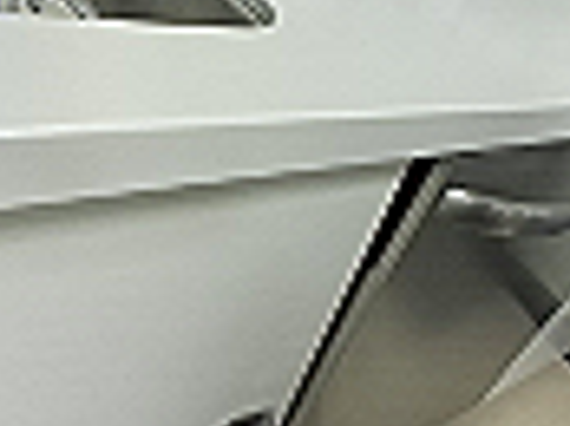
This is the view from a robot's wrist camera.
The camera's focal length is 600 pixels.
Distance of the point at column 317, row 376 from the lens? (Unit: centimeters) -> 64.3 cm.
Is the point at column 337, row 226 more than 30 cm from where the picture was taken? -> Yep.
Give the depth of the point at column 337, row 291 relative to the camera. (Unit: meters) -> 0.543 m.
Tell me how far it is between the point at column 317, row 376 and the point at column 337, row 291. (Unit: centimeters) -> 14.5 cm.
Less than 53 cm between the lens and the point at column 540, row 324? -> Nope.
